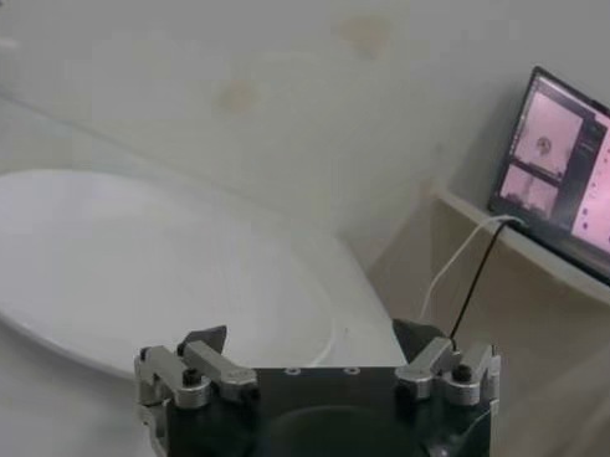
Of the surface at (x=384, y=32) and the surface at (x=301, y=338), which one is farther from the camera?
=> The surface at (x=384, y=32).
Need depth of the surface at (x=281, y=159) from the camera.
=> ~0.705m.
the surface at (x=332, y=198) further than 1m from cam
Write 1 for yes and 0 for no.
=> 0
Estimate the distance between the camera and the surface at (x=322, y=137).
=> ~0.704m.
